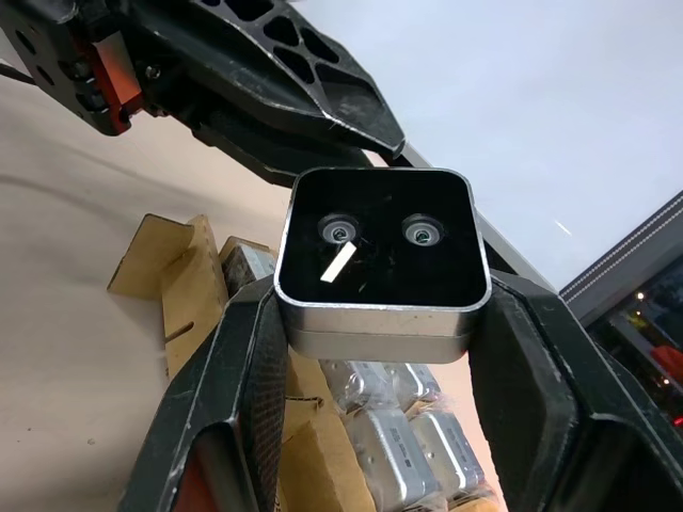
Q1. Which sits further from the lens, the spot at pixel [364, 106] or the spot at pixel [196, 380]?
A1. The spot at pixel [364, 106].

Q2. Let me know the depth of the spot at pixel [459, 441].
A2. 0.220 meters.

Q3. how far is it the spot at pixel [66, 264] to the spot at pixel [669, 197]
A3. 0.792 meters.

